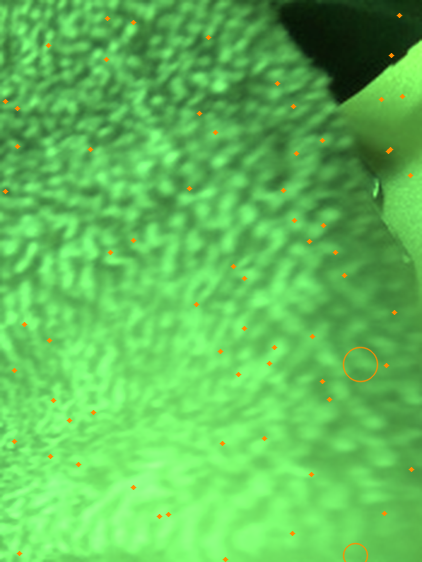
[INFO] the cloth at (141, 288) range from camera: 2.5 inches
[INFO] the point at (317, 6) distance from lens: 3.0 inches
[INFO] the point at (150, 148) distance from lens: 2.6 inches
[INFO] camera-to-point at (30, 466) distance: 2.4 inches
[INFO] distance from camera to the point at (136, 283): 2.5 inches
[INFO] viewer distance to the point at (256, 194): 2.5 inches
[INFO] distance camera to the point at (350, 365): 2.2 inches
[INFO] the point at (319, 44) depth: 3.3 inches
